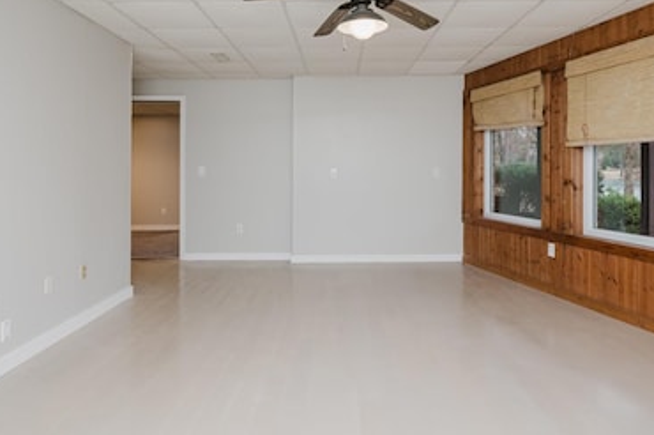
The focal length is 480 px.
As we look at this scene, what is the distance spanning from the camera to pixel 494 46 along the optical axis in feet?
15.0

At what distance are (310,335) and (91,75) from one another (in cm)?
273

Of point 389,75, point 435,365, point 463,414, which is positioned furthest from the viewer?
point 389,75

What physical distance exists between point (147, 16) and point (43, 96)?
985 millimetres

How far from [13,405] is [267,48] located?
11.3 ft

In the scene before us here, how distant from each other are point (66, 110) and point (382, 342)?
2893mm

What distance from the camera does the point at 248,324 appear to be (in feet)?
13.0

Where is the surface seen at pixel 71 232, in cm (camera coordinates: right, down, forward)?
(-195, 9, 378)

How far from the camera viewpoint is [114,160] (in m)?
4.39

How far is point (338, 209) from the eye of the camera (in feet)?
20.7

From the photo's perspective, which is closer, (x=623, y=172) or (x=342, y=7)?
(x=342, y=7)

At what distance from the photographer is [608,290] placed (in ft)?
13.2

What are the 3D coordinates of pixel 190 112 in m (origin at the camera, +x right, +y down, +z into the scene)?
(-1.84, -1.45, 6.40)

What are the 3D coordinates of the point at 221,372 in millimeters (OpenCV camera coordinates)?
(-632, 917, 3074)

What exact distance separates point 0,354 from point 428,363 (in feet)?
8.62

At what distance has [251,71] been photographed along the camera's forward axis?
581 cm

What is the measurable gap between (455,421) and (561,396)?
2.22 feet

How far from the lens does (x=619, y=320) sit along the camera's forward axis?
391 cm

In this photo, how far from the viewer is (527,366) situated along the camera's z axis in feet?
10.1

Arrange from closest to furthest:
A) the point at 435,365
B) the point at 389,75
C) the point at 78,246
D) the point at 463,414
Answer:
the point at 463,414 → the point at 435,365 → the point at 78,246 → the point at 389,75

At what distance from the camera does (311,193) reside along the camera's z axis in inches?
248

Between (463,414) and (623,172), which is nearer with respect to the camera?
(463,414)
